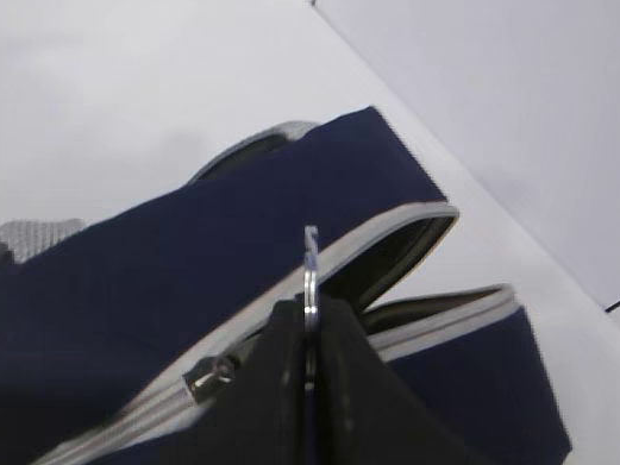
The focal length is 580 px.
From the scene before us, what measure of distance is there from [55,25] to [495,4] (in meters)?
0.380

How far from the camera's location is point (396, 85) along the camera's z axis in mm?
572

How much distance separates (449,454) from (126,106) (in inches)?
18.91

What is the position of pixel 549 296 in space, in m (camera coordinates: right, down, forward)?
(0.198, 0.053, 0.487)

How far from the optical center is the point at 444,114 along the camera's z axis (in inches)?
21.22

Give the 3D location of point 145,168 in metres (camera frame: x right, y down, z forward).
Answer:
(-0.132, -0.052, 0.470)

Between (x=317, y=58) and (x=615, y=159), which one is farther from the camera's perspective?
(x=317, y=58)

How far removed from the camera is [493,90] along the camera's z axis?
18.99 inches

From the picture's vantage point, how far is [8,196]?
0.420 meters

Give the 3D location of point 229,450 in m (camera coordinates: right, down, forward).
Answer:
(-0.010, 0.026, 0.070)

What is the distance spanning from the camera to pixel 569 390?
441 mm

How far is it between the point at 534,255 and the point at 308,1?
0.355 m

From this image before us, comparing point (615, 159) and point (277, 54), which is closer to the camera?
point (615, 159)

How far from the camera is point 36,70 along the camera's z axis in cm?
48.9

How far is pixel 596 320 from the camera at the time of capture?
483 millimetres

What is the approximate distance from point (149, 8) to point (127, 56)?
7.4cm

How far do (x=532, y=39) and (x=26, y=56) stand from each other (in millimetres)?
409

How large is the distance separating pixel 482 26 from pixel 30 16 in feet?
1.291

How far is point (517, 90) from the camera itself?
0.464m

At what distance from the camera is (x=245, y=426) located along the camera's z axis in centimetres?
7.5
